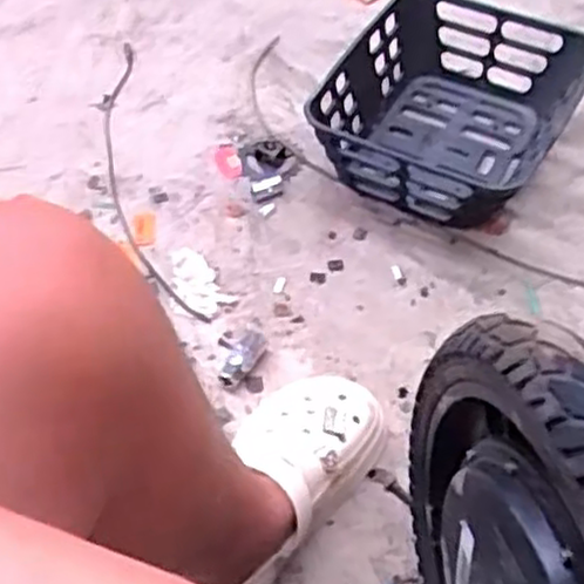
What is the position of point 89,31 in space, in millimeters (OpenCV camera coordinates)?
(-303, -390, 1280)

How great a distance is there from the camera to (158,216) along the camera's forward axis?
107.1cm

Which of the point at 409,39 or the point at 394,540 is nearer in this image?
the point at 394,540

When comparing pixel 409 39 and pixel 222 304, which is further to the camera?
pixel 409 39

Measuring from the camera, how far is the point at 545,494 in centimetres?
49.7

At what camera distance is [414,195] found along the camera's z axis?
3.475ft

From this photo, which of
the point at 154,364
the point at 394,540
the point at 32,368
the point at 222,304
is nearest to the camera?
the point at 32,368

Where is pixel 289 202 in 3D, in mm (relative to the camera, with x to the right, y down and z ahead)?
(-4, -113, 1087)

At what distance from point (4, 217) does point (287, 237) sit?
2.355 ft

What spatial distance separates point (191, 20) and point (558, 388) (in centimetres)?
100.7

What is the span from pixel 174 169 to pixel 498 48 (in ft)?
1.58

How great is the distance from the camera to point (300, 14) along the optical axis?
134.8cm

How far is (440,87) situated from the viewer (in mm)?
1223

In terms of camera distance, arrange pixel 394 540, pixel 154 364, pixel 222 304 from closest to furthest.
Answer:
pixel 154 364
pixel 394 540
pixel 222 304

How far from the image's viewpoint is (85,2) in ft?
4.26

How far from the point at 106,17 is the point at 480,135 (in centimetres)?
59.2

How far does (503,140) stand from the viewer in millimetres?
1180

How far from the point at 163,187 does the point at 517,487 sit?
2.273 feet

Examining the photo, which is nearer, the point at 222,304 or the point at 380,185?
the point at 222,304

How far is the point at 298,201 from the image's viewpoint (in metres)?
1.09

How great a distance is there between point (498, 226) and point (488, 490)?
1.797 feet

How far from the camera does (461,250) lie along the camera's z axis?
3.474ft

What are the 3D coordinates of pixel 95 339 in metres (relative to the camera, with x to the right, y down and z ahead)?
(-0.076, 0.018, 0.329)
